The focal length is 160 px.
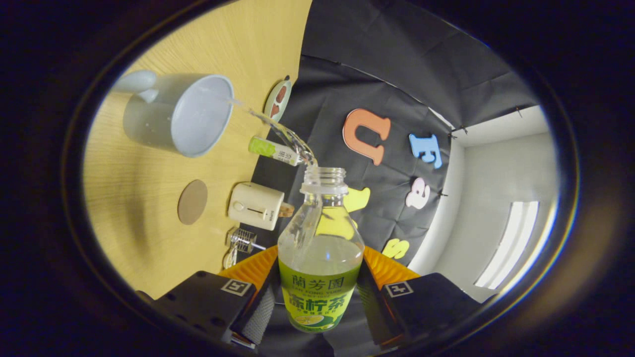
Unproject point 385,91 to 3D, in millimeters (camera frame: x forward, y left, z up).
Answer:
(776, -394, 642)

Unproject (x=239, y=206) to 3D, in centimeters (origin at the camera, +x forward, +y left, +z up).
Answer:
(44.1, 25.5, -8.6)

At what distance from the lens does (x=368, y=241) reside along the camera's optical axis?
3.027 feet

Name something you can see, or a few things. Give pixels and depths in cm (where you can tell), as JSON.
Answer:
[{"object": "bottle", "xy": [320, 258], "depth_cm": 9.0}, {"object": "cup", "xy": [181, 114]}, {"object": "small green-and-white packet", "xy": [274, 150], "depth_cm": 48.4}]

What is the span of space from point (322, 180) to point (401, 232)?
108.6 cm

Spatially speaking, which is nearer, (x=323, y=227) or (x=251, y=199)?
(x=323, y=227)

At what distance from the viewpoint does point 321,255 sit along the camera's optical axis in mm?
91

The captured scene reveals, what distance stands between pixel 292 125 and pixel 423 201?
3.363 feet

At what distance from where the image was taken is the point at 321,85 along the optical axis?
688mm

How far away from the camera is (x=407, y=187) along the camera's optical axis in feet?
3.06

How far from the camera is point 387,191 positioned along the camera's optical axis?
0.90 meters

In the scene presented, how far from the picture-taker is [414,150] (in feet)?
2.98

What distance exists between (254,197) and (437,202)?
1265mm

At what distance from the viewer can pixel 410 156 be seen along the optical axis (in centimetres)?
91.0

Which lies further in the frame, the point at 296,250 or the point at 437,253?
the point at 437,253

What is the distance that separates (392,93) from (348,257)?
1.07 m

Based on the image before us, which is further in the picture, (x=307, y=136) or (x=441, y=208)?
(x=441, y=208)

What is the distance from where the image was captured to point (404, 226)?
963 millimetres
